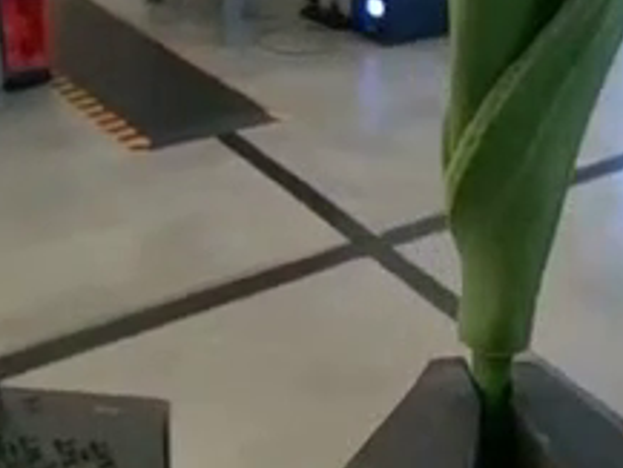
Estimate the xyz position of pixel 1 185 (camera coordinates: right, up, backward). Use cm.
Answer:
(-78.7, 12.4, -247.0)

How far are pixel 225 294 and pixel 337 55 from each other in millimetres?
1498

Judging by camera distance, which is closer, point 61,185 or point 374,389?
point 374,389

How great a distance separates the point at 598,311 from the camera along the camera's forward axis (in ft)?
6.753

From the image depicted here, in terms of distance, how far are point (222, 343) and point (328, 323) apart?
226 millimetres

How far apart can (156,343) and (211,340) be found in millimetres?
108

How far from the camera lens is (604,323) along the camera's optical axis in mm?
2027

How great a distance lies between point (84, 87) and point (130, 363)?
1.367m

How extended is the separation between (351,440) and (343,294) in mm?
462

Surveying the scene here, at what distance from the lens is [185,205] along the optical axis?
94.29 inches

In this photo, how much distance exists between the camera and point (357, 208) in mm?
2381

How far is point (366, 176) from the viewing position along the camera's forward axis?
99.36 inches

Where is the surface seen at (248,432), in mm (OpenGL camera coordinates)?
(-109, -355, -1678)

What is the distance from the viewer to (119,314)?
1996 millimetres

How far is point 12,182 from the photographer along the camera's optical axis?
2485 mm

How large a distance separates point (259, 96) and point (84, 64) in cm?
60.4

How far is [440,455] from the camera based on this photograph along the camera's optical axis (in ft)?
0.256

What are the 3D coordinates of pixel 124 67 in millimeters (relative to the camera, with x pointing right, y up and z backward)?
(-599, 542, -3114)

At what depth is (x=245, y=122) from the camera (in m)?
2.801
